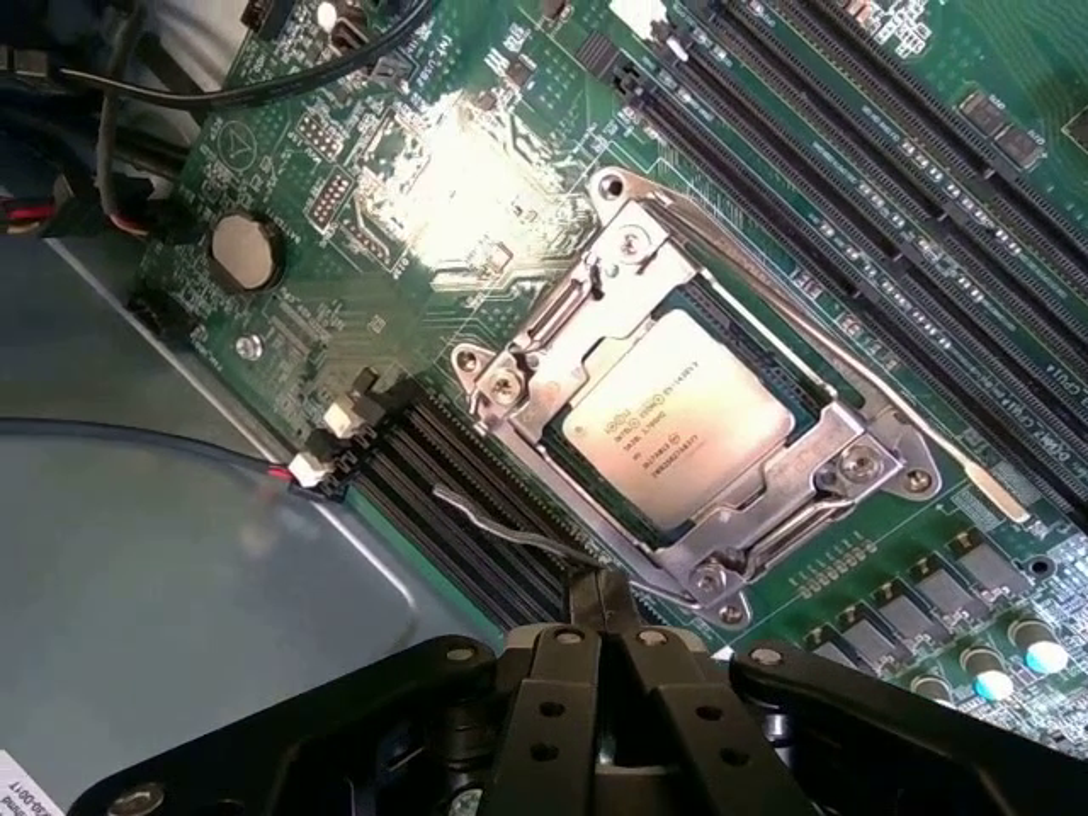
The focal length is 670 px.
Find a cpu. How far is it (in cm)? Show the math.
Location: (680, 434)
Endpoints: (615, 487), (740, 362)
Size in pixels = sqrt((740 - 615)**2 + (487 - 362)**2) = 177 px
Real size ~ 4.2 cm
Distance = focal length * real size / size in pixels = 670 * 4.2 / 177 = 15.9 cm
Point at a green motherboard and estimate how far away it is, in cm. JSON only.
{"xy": [393, 189], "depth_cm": 16.7}
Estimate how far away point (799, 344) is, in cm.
14.4
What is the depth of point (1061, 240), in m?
0.123
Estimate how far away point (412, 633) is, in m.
0.187
